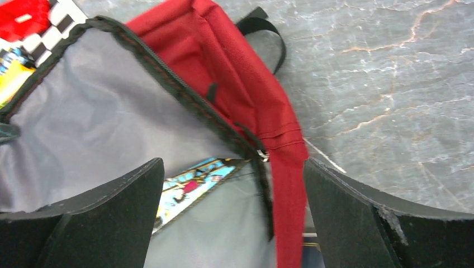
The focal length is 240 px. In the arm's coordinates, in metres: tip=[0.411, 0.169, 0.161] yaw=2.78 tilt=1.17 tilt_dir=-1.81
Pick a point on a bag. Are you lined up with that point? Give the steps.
Bag: at (186, 29)
Spot straight below the gripper: (263, 178)
Error right in the picture ≈ -0.073 m
Error up in the picture ≈ 0.161 m
Picture right, in the arm's axes = (cos(yaw), sin(yaw)) = (cos(2.78), sin(2.78)) = (-0.935, 0.354)
Picture up, in the arm's axes = (-sin(yaw), cos(yaw)) = (-0.354, -0.935)
Move = error right × picture right + error up × picture up = -0.073 × (-0.935, 0.354) + 0.161 × (-0.354, -0.935) = (0.011, -0.176) m
Target = tip + move = (0.411, 0.169) + (0.011, -0.176) = (0.422, -0.007) m
Distance to move = √(0.011² + (-0.176)²) = 0.176 m
Lined up (within 0.02 m)? 0.176 ≥ 0.02, so no
